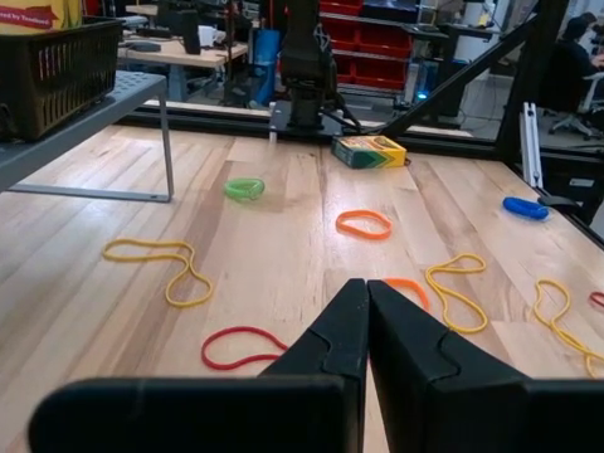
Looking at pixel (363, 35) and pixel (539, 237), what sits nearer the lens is pixel (539, 237).
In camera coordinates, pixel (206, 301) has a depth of 332 mm.
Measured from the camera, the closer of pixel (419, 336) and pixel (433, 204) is pixel (419, 336).
